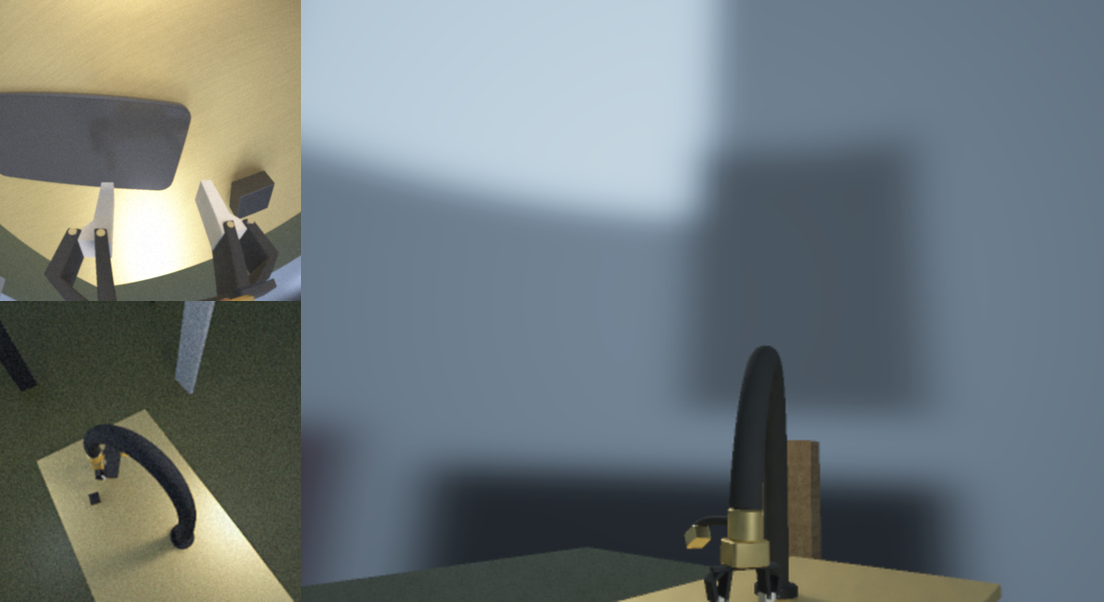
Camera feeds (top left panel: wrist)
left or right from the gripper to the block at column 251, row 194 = right
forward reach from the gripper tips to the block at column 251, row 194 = 0.6 centimeters
